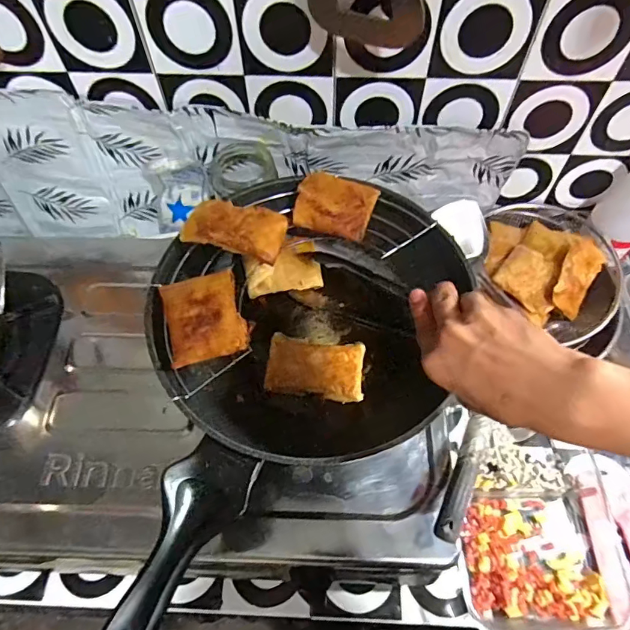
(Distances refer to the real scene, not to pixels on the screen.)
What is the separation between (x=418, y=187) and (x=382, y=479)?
14.99 inches

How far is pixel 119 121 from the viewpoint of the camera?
565 millimetres

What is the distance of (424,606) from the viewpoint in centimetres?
51.2

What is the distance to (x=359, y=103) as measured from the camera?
53.1 centimetres

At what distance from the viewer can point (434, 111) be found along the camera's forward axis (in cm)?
53.9

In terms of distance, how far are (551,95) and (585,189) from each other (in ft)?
0.56

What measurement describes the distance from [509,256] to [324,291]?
0.26m

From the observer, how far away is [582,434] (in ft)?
0.88

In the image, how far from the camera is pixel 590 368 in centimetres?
27.1

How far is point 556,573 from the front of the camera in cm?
51.6

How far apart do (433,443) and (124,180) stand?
53.5 cm

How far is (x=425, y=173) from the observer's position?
1.998 feet

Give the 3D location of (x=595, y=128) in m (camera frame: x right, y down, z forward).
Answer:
(0.328, -0.218, 0.546)

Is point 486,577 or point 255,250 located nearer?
point 255,250

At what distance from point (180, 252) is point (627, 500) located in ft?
1.92

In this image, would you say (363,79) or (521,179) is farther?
(521,179)

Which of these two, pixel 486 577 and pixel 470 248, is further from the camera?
pixel 470 248

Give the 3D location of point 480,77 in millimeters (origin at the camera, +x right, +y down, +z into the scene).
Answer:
(176, -254, 498)

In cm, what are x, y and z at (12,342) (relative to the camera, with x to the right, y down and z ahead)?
(-35.1, 3.2, 54.1)

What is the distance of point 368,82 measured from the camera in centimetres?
51.2

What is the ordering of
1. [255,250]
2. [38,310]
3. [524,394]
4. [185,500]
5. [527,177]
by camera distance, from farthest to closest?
[527,177] > [38,310] > [255,250] > [185,500] > [524,394]

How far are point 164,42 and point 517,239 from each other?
1.615 feet

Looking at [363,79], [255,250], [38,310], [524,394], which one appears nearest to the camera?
[524,394]
